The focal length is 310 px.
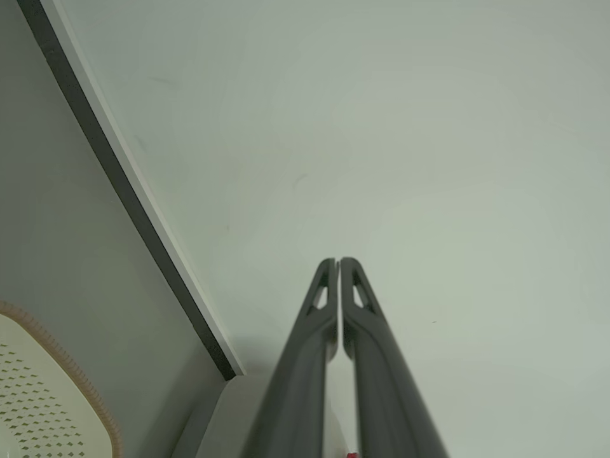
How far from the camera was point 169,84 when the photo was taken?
54.4 centimetres

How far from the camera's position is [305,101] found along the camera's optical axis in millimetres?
525

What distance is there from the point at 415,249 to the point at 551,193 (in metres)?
0.266

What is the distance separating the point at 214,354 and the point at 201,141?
574mm

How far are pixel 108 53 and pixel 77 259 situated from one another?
34.9 cm

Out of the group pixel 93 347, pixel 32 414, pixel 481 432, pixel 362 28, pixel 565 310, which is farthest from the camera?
pixel 481 432

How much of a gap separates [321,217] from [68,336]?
472 mm

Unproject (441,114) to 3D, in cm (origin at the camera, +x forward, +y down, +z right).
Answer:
(50.2, -18.9, 22.7)

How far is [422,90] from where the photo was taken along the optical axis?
489 mm

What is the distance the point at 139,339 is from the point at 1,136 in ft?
1.363

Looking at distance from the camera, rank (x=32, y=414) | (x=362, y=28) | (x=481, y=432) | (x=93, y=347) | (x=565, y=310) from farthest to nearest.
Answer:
1. (x=481, y=432)
2. (x=565, y=310)
3. (x=93, y=347)
4. (x=362, y=28)
5. (x=32, y=414)

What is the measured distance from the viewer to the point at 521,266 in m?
0.603

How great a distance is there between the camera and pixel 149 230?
689mm

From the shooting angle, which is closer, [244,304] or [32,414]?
[32,414]

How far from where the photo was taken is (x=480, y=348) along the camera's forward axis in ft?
2.366

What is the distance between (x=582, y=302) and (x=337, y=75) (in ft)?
2.311

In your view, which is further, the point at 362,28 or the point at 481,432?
the point at 481,432

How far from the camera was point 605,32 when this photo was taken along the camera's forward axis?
0.410 metres

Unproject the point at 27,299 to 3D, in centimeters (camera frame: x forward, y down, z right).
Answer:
(46.3, 10.3, -40.3)

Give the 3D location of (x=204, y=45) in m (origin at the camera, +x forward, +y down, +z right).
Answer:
(0.508, -0.289, -0.157)

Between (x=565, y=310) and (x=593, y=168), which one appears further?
(x=565, y=310)

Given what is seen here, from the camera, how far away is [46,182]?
52.3 centimetres

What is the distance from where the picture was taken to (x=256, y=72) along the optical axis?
51.5 centimetres
